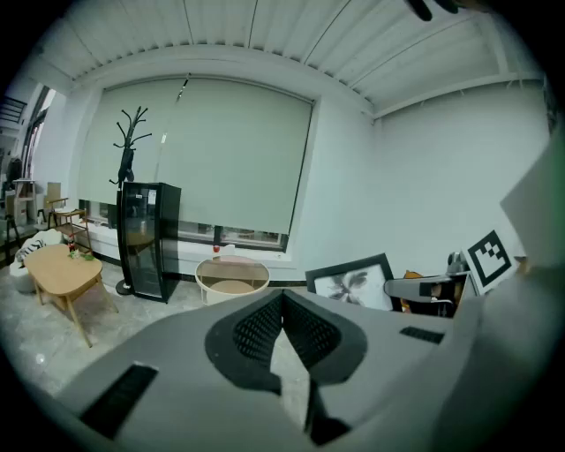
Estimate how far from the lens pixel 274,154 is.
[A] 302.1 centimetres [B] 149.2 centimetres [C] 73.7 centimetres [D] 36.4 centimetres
[B] 149.2 centimetres
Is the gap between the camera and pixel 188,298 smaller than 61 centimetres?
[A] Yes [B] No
[B] No
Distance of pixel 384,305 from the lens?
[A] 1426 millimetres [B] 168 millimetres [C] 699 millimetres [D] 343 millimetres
[B] 168 millimetres
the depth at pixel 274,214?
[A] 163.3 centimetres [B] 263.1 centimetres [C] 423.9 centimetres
[A] 163.3 centimetres
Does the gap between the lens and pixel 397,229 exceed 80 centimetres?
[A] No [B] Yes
[B] Yes
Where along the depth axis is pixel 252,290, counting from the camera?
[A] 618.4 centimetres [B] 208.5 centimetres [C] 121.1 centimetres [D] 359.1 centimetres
[C] 121.1 centimetres
